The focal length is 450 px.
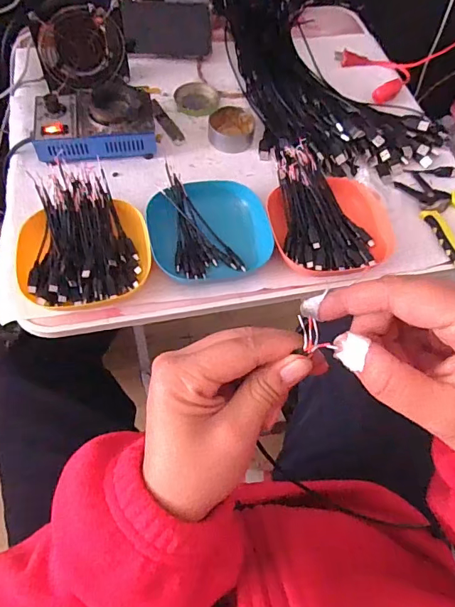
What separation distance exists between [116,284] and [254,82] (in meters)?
0.40

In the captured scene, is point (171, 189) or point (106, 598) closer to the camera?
point (106, 598)

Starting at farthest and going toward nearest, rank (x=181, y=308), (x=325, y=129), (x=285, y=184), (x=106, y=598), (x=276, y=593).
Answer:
(x=325, y=129)
(x=285, y=184)
(x=181, y=308)
(x=276, y=593)
(x=106, y=598)

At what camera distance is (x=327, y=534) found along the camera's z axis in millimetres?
313

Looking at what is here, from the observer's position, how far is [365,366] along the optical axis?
8.36 inches

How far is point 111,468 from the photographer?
0.823 ft

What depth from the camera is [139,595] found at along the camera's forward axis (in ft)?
0.71

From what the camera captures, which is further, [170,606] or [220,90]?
[220,90]

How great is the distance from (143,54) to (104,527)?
70.6 cm

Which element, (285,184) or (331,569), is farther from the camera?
(285,184)

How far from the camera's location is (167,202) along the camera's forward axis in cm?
52.3

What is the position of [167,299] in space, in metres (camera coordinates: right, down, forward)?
(-0.065, -0.004, 0.487)

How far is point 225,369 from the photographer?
227mm

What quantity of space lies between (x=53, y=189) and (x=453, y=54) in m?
0.94

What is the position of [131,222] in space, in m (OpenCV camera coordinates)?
(-0.110, -0.093, 0.514)

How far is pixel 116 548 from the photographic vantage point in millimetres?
223

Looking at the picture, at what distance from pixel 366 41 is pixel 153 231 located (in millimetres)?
561

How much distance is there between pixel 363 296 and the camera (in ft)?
0.70

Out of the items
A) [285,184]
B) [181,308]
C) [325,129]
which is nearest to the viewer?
[181,308]

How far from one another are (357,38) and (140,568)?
2.815 ft

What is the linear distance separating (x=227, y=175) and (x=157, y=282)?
19.8cm

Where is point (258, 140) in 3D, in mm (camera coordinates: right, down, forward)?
(43, -226, 620)

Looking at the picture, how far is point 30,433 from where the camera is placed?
0.54 m
